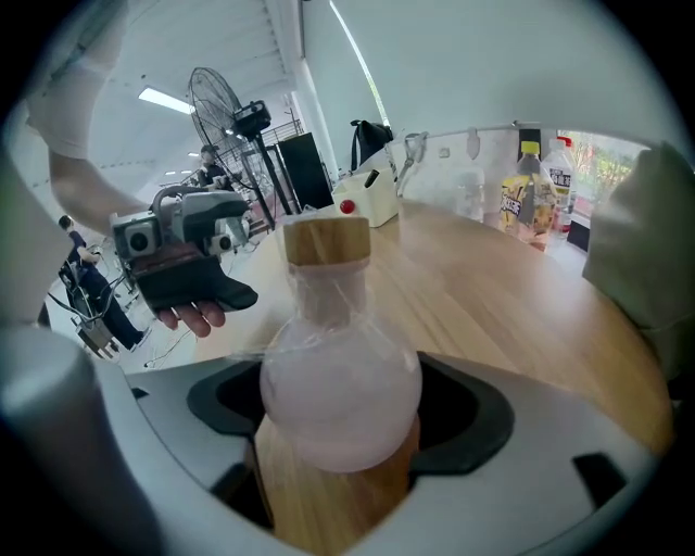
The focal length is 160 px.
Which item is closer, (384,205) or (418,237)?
(418,237)

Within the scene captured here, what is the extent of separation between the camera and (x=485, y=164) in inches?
10.73

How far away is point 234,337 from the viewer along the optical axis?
0.186m

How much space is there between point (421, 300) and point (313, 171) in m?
1.862

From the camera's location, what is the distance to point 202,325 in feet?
0.410

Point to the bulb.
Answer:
(339, 380)

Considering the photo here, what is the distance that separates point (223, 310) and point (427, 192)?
541mm

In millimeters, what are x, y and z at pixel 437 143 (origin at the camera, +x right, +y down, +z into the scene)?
(251, -365, 355)

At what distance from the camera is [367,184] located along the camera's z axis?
329 millimetres

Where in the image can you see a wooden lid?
(325, 241)

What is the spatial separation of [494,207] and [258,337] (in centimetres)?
53.7

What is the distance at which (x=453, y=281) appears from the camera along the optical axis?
0.162m

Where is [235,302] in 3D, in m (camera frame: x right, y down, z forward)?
(-0.106, 0.026, 0.138)

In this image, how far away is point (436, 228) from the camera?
0.275m

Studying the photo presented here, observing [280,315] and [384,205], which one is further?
[384,205]

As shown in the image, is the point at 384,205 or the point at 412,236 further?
the point at 384,205

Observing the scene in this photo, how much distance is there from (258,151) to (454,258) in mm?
1116

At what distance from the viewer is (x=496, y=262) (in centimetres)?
16.4

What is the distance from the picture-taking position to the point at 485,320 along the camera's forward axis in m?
0.115
